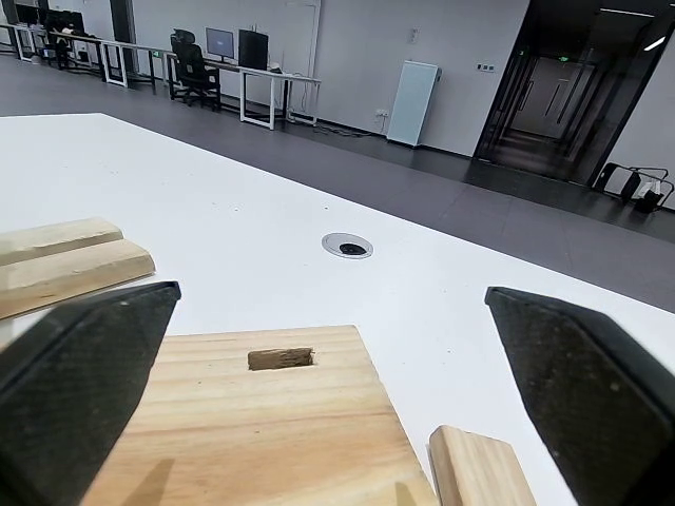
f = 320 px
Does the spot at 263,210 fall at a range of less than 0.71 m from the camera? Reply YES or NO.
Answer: YES
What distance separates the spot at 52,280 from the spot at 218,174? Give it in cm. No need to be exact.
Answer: 31 cm
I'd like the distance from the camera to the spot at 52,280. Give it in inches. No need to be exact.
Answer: 8 in
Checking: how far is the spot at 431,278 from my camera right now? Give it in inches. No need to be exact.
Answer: 12 in
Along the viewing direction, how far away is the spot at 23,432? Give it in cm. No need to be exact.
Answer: 5 cm
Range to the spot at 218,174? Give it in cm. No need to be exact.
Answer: 47 cm
